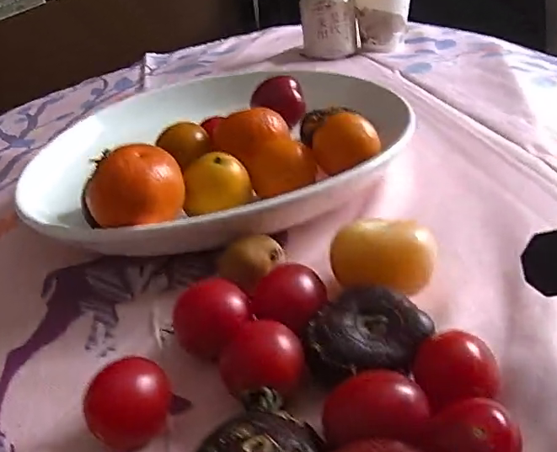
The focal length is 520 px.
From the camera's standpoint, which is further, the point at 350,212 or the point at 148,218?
the point at 350,212

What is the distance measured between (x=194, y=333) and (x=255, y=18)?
1223mm

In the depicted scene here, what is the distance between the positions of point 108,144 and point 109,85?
291 mm

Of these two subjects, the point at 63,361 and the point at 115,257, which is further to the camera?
the point at 115,257

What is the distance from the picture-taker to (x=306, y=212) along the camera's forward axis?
0.246 meters

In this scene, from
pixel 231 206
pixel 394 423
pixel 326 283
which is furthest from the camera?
pixel 231 206

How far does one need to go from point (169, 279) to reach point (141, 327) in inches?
1.32

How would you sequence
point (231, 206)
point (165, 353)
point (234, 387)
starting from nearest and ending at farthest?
point (234, 387) → point (165, 353) → point (231, 206)

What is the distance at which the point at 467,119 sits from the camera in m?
0.390

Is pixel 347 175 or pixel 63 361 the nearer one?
pixel 63 361

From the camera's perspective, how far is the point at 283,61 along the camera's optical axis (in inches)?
24.49

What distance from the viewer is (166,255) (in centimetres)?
26.4

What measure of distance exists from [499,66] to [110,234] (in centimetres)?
44.5

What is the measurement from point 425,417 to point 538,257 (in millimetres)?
57

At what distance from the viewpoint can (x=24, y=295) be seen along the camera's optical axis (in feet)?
0.861

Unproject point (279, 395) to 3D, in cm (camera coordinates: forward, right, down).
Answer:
(15.9, 0.0, 5.3)

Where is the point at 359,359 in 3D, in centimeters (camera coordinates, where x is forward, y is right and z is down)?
(16.2, 2.6, 4.3)

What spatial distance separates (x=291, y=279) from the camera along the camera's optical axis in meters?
0.195

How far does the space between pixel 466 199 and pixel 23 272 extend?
0.854 ft

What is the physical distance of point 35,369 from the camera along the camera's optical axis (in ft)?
0.689

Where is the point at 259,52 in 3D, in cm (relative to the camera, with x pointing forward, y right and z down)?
(68.5, -3.1, -24.0)

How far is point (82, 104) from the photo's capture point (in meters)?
0.604

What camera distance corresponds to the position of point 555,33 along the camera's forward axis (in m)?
1.527
